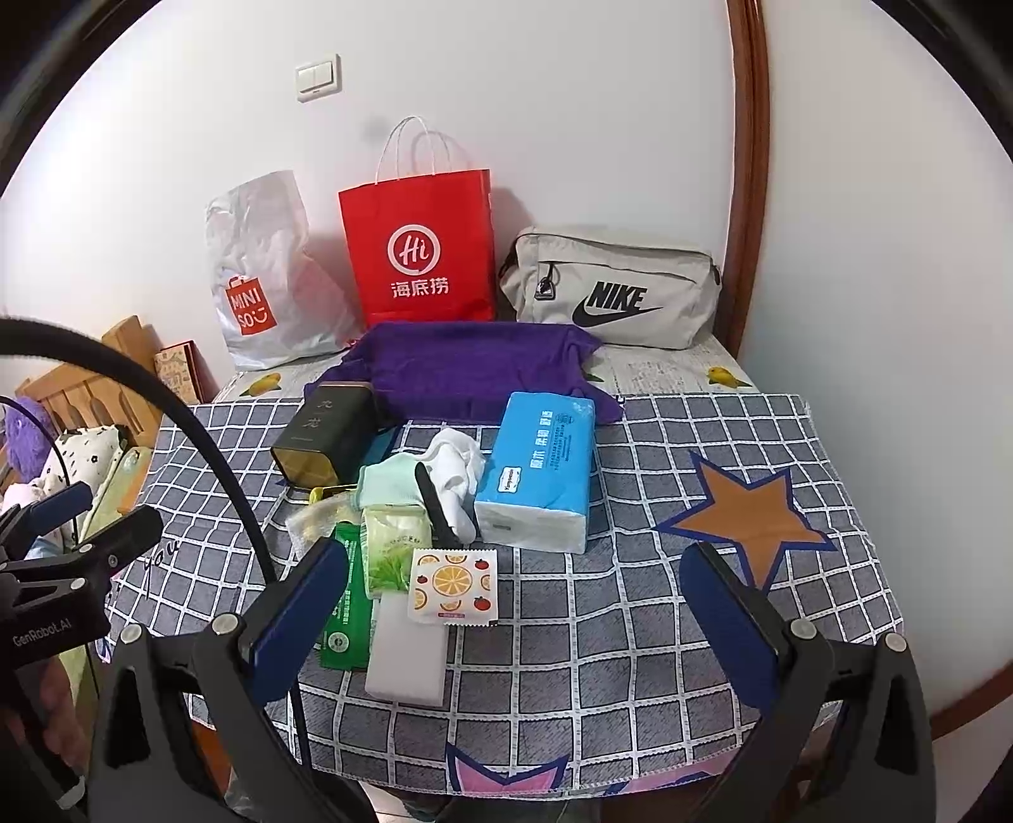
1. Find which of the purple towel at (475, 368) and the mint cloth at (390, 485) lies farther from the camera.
The purple towel is more distant.
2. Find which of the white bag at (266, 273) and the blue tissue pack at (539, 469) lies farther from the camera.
The white bag is more distant.
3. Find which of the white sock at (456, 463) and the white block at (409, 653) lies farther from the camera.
The white sock is more distant.
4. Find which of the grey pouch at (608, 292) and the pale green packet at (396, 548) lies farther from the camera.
The grey pouch is more distant.
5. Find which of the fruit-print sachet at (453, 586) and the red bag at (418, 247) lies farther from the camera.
The red bag is more distant.
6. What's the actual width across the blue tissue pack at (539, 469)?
Looks like 0.085 meters.
